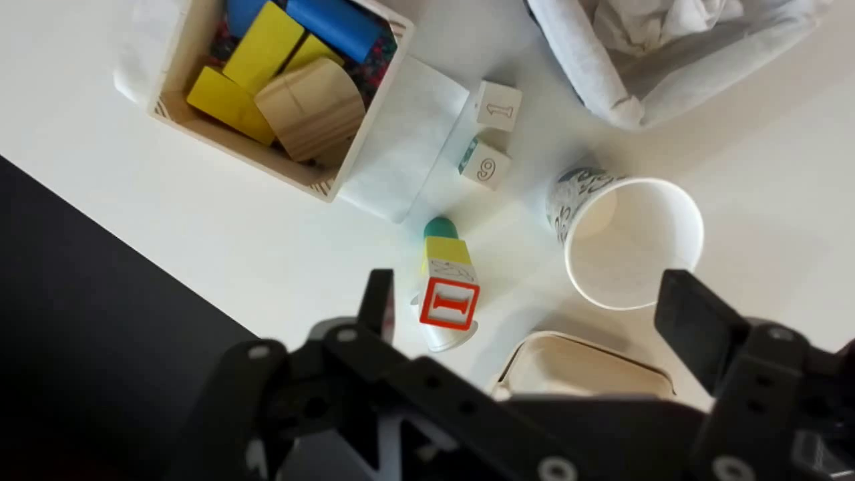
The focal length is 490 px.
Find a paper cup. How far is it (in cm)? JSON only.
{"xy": [624, 219], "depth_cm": 39.5}
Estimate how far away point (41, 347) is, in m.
0.727
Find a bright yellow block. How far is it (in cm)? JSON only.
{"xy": [312, 51], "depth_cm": 34.5}
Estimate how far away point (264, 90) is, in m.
0.340
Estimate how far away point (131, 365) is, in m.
0.743
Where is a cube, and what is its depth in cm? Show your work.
Pixel: (499, 99)
Endpoints: (492, 128), (502, 85)
Size in the image = sqrt((502 - 492)**2 + (128 - 85)**2) = 44 px
True size ~ 3.1 cm
Depth = focal length * true size / size in the image = 490 * 3.1 / 44 = 34.5 cm
